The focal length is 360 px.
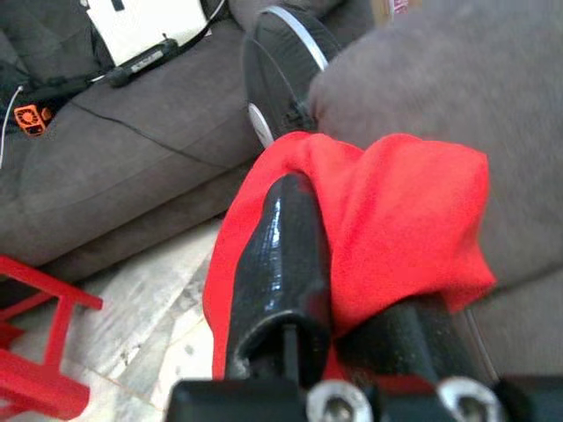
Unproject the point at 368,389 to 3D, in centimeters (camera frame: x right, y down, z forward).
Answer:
(1.5, 3.1, 6.1)

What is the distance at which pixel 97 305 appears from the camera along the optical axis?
102.4 centimetres

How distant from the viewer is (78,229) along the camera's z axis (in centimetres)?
87.2

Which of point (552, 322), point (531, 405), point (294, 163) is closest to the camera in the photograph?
point (531, 405)

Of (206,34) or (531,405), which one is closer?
(531,405)

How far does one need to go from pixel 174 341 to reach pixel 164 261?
0.269 metres

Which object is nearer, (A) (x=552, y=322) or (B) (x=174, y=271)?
(A) (x=552, y=322)

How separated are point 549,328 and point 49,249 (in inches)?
39.32

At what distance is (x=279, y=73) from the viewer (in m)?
0.532

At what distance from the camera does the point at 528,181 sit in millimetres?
250

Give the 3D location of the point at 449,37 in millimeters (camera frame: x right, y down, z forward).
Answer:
(135, -136, 284)

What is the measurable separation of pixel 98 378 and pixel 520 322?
3.098 feet

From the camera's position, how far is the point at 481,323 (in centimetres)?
28.8

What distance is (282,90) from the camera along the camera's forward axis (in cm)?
53.0

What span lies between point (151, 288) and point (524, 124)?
975 mm

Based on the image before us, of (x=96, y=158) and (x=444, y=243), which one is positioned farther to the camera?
(x=96, y=158)

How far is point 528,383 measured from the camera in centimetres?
5.4

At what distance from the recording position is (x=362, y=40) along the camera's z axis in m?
0.335

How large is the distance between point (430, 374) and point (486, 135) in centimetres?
23.8

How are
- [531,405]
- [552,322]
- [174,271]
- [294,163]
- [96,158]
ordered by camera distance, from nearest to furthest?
1. [531,405]
2. [294,163]
3. [552,322]
4. [96,158]
5. [174,271]

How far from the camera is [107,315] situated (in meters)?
1.007

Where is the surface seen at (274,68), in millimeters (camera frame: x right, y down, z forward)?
(-7, -211, 541)

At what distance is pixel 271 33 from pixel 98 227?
647 millimetres
